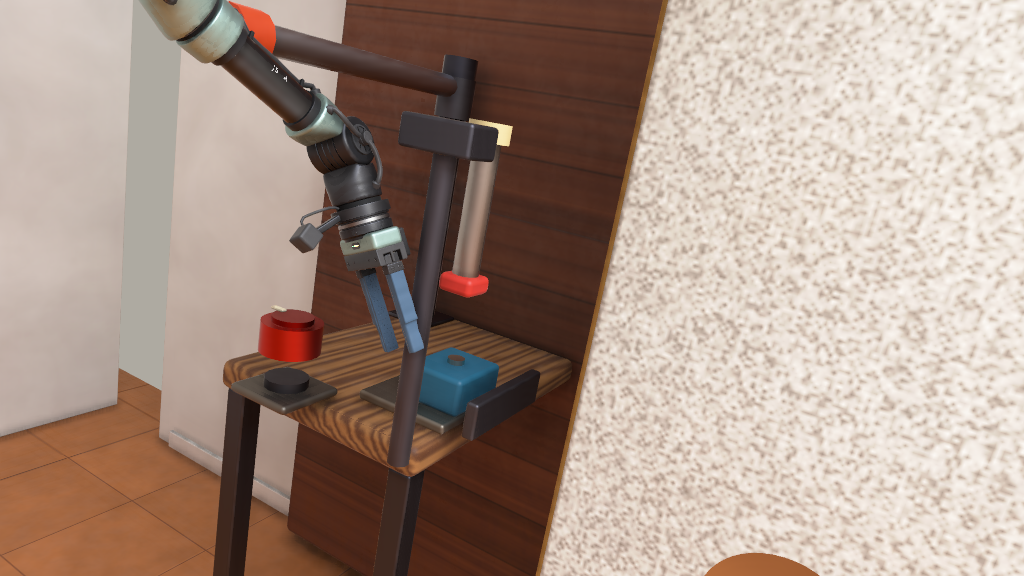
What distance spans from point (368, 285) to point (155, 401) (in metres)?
2.10

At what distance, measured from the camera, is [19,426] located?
2126 millimetres

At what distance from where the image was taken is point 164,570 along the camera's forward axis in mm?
1665

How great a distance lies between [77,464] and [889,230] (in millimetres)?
2296

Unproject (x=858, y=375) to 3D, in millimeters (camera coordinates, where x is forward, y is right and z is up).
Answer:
(634, 338, -85)

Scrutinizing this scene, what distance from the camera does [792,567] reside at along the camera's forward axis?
284 millimetres

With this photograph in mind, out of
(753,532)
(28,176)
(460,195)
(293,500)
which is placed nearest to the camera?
(753,532)

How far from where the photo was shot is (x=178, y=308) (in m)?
2.10

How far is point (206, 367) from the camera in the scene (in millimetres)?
2073

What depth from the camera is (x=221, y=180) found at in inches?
75.96

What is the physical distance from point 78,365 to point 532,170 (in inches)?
72.86

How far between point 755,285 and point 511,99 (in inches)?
32.47

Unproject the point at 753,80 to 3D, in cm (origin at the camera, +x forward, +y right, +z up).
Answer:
(64.6, 24.0, 20.6)

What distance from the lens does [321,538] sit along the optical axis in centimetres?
179.3

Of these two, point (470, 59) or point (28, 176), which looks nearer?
point (470, 59)

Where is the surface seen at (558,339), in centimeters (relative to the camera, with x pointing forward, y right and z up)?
(136.9, 9.8, -10.8)

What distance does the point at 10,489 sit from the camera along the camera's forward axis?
185.5cm

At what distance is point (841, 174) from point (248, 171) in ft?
5.46

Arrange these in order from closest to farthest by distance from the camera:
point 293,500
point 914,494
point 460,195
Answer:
point 914,494 < point 460,195 < point 293,500

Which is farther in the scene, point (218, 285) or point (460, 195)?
point (218, 285)

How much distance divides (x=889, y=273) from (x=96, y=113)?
7.516 feet

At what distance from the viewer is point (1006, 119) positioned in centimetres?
55.5

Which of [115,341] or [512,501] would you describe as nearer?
[512,501]
